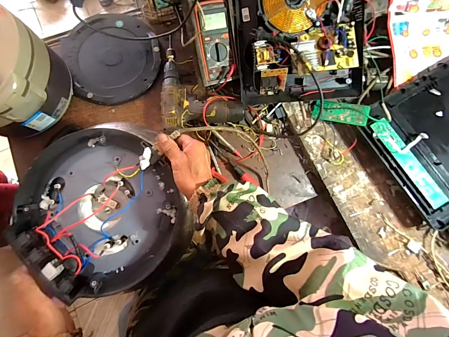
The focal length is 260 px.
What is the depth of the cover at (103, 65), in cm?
65.6
